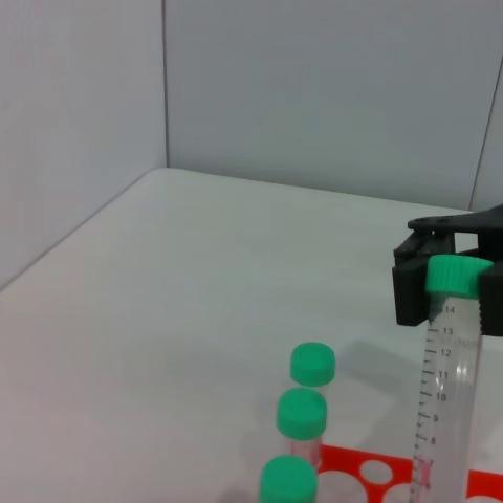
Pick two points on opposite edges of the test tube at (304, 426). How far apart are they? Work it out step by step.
Real size ≈ 1.9 cm
Endpoints: (277, 424), (324, 429)
Size in the image = √((324 − 277)² + (429 − 424)²) = 47 px
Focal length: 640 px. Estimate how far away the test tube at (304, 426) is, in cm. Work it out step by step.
Distance = focal length × real size / size in the image = 640 × 1.9 / 47 = 25.9 cm
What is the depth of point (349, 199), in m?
0.752
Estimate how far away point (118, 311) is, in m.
0.507
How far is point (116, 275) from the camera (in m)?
0.553
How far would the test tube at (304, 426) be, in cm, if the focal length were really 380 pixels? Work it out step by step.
Distance = focal length × real size / size in the image = 380 × 1.9 / 47 = 15.4 cm
